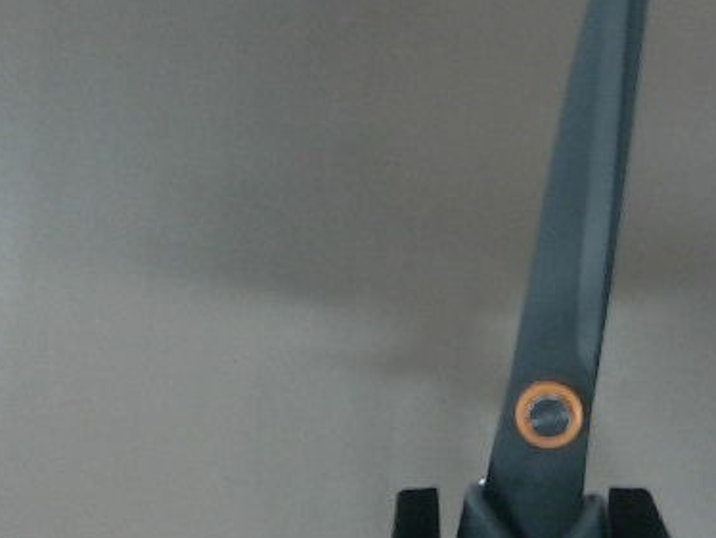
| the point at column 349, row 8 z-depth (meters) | 0.26 |
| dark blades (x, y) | column 588, row 209 |
